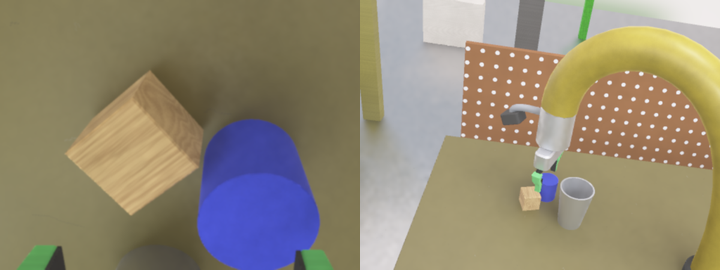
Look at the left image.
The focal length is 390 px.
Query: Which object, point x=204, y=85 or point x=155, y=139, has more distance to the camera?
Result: Point x=204, y=85
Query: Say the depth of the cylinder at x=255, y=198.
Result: 13.3 cm
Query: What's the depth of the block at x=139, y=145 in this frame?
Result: 14.2 cm
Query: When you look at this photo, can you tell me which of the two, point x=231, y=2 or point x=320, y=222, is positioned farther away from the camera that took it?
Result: Point x=320, y=222
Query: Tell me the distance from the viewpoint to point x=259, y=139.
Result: 15.2 cm
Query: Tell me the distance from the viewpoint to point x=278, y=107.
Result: 16.7 cm
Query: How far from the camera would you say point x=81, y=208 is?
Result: 20.0 cm
